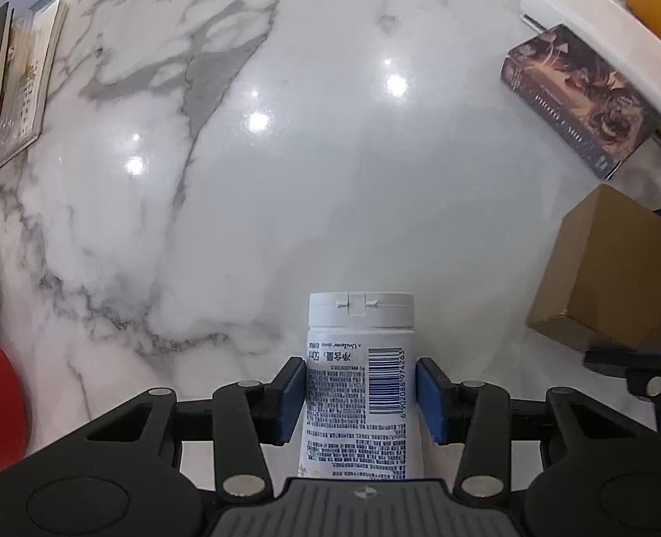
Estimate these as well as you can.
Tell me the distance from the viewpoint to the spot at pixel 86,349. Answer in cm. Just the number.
20.4
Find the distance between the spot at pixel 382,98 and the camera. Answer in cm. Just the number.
21.2
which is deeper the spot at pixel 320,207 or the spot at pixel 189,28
spot at pixel 189,28
